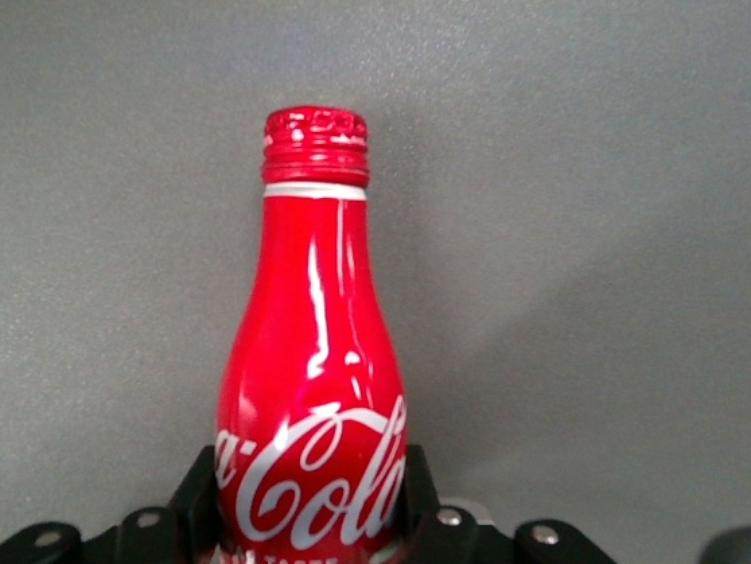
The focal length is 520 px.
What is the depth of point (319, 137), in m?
0.114
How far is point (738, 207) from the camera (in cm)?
16.5
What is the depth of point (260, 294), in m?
0.117
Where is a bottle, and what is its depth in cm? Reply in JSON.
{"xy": [312, 409], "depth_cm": 10.7}
